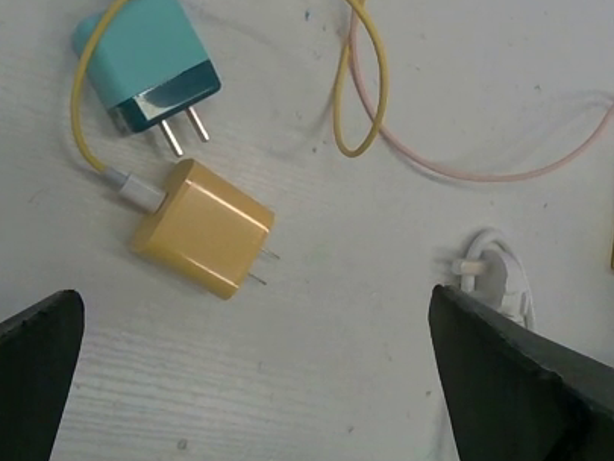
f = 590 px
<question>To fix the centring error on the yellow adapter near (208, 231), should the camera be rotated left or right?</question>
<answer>left</answer>
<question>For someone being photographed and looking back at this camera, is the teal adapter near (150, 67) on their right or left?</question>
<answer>right</answer>
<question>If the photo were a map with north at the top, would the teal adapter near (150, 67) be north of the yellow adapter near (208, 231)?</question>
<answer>yes</answer>
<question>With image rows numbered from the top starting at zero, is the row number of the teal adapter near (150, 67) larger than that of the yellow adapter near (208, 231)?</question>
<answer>no</answer>
